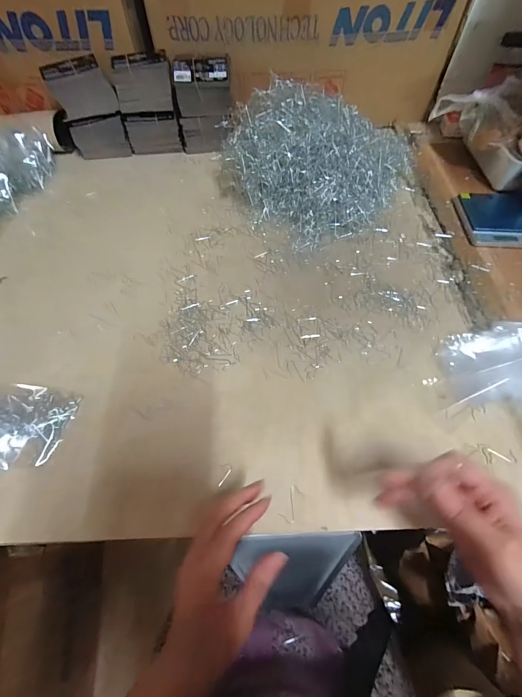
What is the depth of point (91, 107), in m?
0.581
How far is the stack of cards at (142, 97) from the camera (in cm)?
63.0
